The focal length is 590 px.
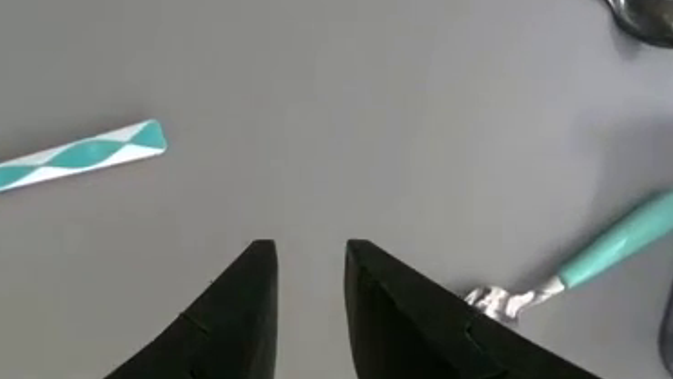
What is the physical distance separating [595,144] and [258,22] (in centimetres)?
20.6

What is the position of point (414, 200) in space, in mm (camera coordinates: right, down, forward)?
(37, 5, 298)

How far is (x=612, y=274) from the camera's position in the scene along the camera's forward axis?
347 mm

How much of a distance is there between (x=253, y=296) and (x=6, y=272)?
0.182 metres

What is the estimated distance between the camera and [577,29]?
356mm

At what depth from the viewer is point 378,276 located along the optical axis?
9.2cm

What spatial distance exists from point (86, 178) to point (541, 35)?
258 millimetres

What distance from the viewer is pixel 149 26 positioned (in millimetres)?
252

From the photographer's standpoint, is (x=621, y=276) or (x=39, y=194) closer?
(x=39, y=194)

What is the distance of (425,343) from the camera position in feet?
0.242

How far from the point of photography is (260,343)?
69mm

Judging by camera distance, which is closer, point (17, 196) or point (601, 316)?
point (17, 196)

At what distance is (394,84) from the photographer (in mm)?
300

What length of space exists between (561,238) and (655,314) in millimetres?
77

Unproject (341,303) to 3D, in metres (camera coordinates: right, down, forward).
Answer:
(0.001, 0.052, 0.276)

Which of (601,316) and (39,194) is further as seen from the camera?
(601,316)

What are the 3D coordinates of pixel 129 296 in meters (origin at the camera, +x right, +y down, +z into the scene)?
(-0.086, 0.044, 0.237)

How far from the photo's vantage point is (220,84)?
0.262 metres

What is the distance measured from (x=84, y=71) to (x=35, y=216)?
0.064 meters

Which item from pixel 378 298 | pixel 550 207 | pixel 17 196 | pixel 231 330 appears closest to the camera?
pixel 231 330

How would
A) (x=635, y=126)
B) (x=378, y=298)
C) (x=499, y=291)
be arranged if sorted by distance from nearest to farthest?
1. (x=378, y=298)
2. (x=499, y=291)
3. (x=635, y=126)

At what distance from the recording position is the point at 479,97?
322 mm

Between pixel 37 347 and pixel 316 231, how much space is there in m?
0.128
